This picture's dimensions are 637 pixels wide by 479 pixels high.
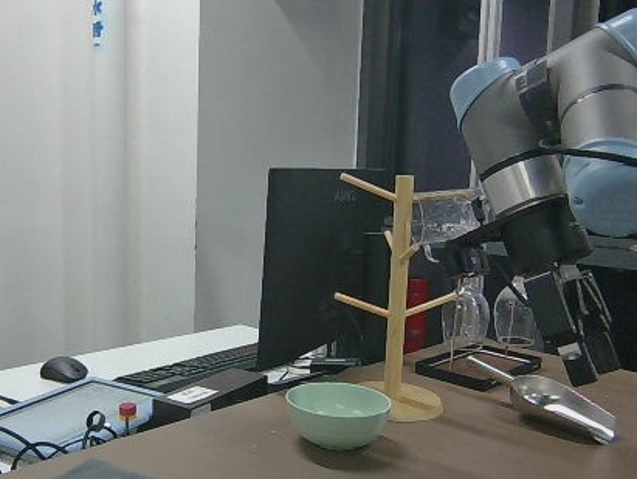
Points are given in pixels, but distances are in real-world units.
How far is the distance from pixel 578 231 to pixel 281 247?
0.502 metres

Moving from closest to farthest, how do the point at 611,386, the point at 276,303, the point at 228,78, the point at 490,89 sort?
1. the point at 490,89
2. the point at 276,303
3. the point at 611,386
4. the point at 228,78

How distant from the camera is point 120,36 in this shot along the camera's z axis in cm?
269.2

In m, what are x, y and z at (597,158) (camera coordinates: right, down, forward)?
(0.236, -0.068, 0.645)

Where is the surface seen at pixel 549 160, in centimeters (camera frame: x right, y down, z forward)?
(22.8, -7.8, 74.6)

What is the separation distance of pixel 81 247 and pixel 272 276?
75.77 inches

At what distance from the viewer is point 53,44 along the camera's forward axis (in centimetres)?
272.4

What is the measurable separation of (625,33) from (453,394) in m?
0.631

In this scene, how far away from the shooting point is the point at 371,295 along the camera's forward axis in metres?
1.311

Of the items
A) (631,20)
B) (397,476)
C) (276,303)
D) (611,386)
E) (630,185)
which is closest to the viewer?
(630,185)

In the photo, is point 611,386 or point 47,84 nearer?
point 611,386

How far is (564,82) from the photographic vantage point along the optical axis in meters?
0.715

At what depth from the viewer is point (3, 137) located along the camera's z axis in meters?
2.617

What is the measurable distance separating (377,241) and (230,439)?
514 mm

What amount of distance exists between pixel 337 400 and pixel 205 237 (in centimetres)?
173.9

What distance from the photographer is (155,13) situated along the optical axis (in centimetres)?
262.5

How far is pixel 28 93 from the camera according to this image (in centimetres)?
267.0

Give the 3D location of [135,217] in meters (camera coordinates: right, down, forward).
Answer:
(-0.716, -0.086, 2.780)

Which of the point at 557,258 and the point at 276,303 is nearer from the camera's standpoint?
the point at 557,258

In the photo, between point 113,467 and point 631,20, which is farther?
point 113,467

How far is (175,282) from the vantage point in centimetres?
267.9

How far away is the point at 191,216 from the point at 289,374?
1.279 m

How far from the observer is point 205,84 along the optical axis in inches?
101.05
